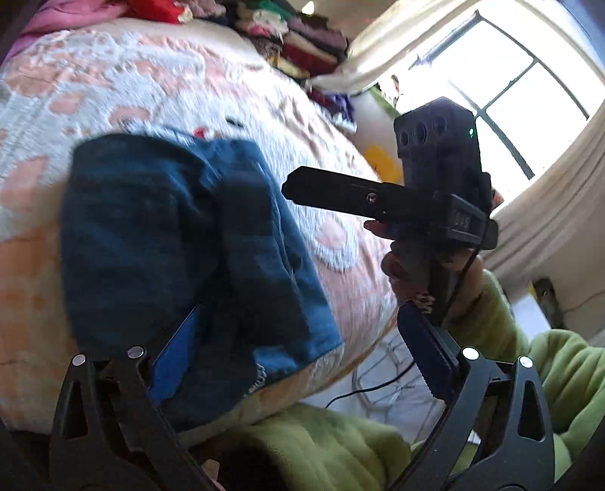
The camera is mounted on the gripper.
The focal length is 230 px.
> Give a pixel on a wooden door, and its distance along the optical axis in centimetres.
I can't spot any wooden door.
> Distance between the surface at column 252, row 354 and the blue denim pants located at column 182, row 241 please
Roughly 8.7 centimeters.
